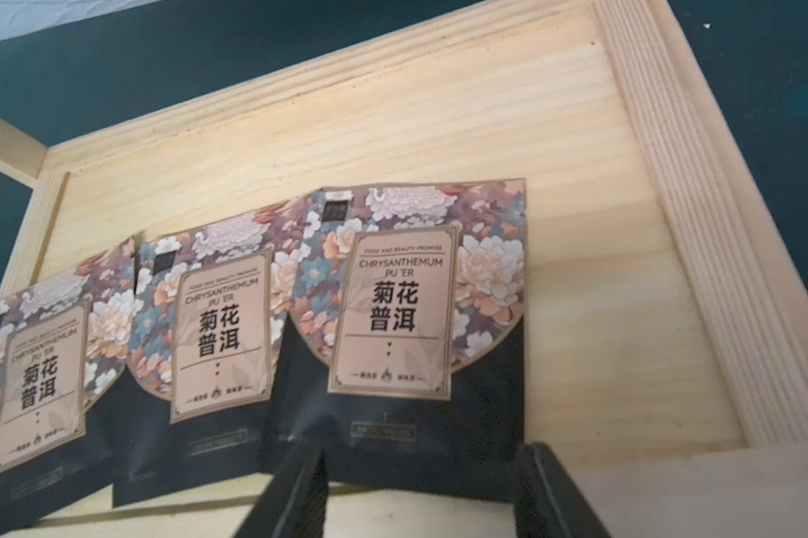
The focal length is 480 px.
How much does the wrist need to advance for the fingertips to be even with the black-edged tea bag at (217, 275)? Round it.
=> 9 centimetres.
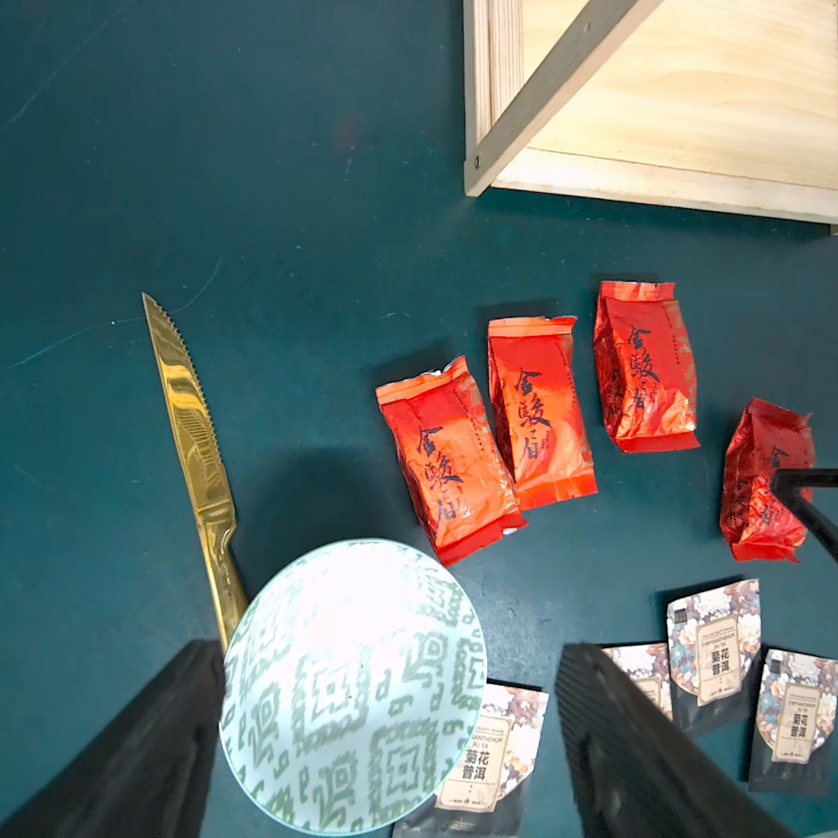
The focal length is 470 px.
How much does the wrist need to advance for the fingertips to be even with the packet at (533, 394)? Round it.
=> 18 centimetres.
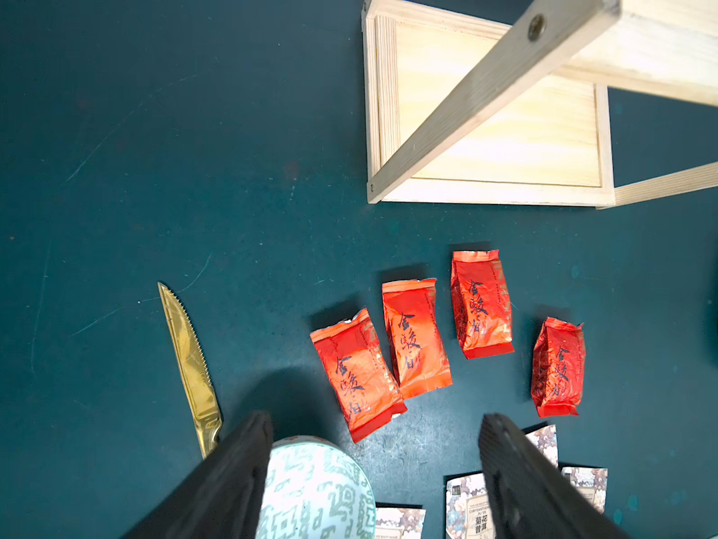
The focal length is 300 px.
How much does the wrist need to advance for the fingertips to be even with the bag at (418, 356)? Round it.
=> 15 centimetres.
